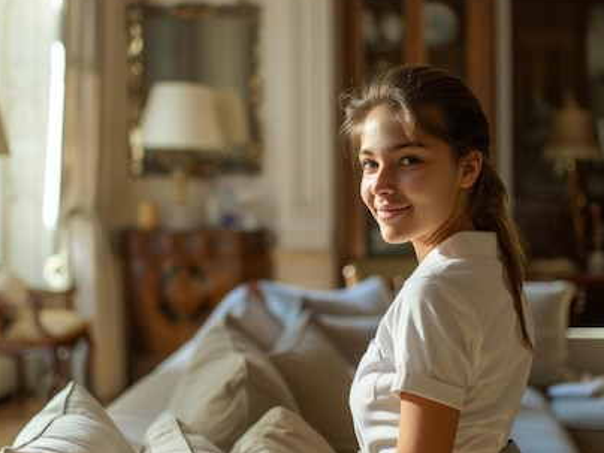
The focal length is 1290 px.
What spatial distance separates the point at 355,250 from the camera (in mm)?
7495

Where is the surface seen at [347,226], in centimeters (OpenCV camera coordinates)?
(26, 0, 744)

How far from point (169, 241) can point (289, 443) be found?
519 centimetres

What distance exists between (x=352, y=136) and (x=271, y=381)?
1275 millimetres

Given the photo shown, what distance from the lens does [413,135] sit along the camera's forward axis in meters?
1.59

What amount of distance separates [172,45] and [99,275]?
5.31 ft

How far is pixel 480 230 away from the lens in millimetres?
1664

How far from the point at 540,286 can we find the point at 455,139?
12.0ft

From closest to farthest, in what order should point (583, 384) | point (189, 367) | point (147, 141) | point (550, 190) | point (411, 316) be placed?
point (411, 316) → point (189, 367) → point (583, 384) → point (147, 141) → point (550, 190)

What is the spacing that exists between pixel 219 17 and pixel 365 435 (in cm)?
660

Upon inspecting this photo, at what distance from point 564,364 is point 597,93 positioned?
13.0 ft

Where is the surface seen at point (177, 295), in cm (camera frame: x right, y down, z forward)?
(-74, 41, 764)

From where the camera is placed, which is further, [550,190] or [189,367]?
[550,190]

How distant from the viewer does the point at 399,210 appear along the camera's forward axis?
1584 millimetres

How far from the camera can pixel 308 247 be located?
789 centimetres

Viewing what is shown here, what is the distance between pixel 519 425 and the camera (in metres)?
4.25

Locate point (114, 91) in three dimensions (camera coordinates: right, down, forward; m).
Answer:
(-1.15, -0.83, 7.92)

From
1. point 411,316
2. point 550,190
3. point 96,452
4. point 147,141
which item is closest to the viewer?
point 411,316

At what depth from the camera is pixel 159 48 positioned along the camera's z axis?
8.02m

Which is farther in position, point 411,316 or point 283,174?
point 283,174

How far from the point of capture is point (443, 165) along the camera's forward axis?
160cm

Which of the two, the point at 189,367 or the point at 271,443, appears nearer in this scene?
the point at 271,443

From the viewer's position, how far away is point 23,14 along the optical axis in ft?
23.5
